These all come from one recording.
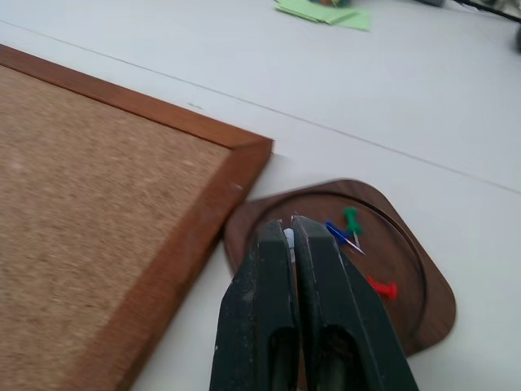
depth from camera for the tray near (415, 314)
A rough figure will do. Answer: 13 centimetres.
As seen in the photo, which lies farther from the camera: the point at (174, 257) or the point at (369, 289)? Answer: The point at (174, 257).
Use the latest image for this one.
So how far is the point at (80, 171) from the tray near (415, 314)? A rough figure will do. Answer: 18 centimetres.
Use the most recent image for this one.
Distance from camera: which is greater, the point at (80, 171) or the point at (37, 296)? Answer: The point at (80, 171).
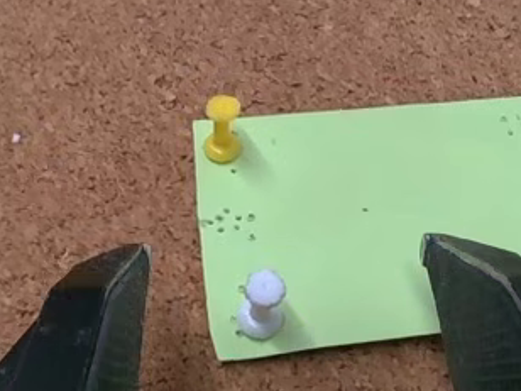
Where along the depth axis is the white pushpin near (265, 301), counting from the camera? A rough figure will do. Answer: 11 centimetres.
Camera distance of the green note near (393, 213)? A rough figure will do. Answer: 13 centimetres.
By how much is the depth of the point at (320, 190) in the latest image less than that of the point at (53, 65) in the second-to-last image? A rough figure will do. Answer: 9 centimetres.
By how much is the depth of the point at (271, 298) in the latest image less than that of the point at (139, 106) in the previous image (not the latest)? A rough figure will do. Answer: 10 centimetres.
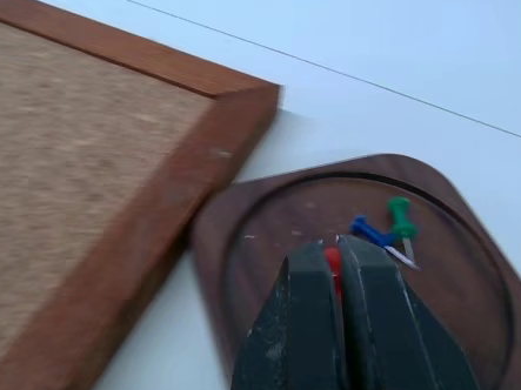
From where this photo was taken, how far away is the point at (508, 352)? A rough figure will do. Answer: 12 centimetres.
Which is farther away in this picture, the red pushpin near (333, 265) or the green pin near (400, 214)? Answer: The green pin.
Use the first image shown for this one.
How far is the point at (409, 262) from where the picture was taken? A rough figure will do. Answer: 15 centimetres.
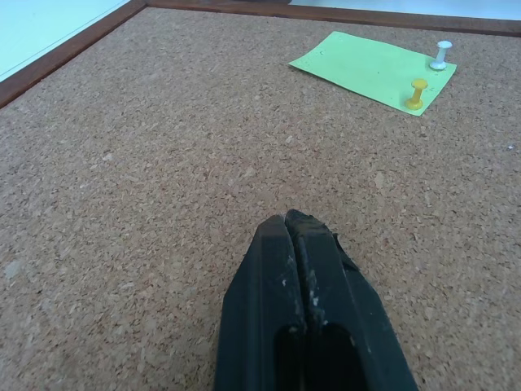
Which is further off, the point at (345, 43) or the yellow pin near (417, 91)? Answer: The point at (345, 43).
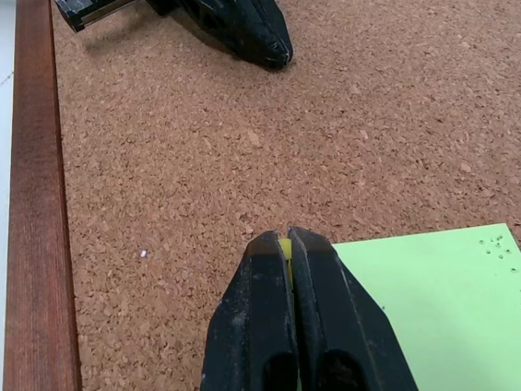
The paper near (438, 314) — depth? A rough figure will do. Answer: 10 centimetres.
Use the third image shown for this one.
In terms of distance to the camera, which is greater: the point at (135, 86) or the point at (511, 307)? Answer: The point at (135, 86).
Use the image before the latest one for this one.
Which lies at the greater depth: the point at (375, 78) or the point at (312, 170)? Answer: The point at (375, 78).
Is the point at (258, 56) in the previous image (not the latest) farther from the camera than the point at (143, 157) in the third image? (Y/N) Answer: Y.
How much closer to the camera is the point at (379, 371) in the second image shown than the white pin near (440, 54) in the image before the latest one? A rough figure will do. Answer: 5 centimetres.
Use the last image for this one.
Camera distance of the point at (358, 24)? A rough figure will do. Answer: 18 centimetres.
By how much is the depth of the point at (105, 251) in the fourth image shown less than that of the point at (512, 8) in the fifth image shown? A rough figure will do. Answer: 8 centimetres.
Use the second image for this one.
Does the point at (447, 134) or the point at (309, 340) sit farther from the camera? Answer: The point at (447, 134).
